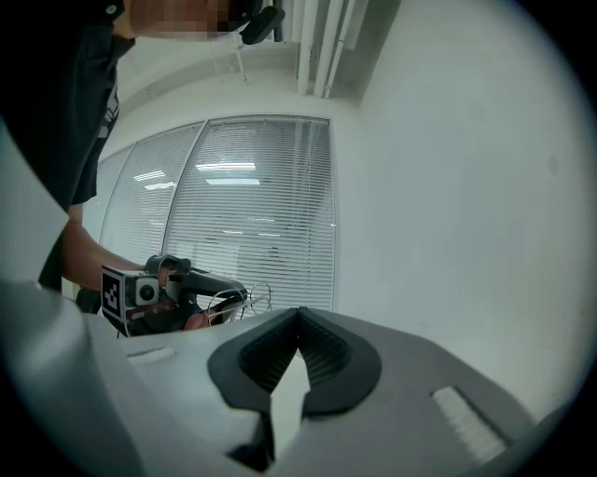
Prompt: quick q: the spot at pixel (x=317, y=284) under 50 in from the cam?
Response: Yes.

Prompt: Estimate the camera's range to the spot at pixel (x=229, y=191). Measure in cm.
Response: 80.2 cm.

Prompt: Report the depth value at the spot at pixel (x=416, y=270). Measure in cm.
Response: 46.9 cm.

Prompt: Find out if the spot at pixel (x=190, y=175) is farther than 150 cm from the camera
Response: No.

